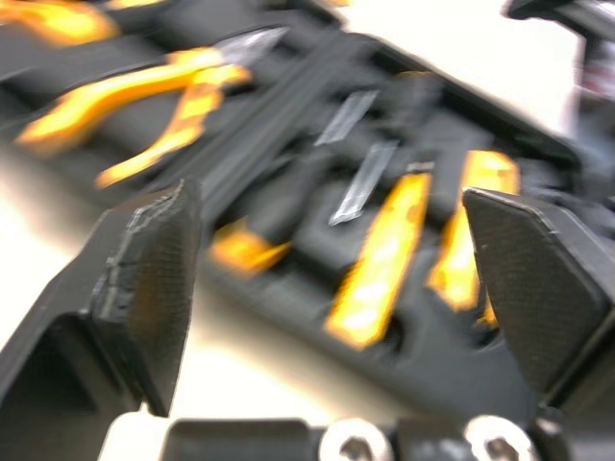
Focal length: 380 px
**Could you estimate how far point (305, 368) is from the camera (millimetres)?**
147 mm

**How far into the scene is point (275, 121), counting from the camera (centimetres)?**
21.9 cm

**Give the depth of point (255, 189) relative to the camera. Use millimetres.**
180 mm

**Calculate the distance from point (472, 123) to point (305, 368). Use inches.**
9.2 in

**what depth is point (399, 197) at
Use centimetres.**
21.5 cm

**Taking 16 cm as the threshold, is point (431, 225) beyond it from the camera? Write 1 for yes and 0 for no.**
1

